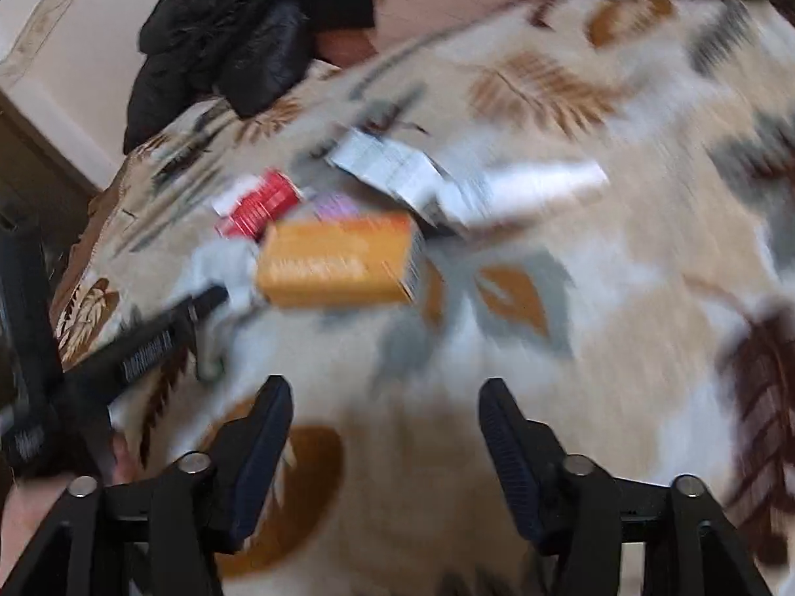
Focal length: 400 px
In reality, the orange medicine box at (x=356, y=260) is 5cm wide.
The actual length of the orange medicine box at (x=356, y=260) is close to 10cm.
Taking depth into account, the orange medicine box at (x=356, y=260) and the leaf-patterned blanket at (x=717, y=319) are 19cm apart.
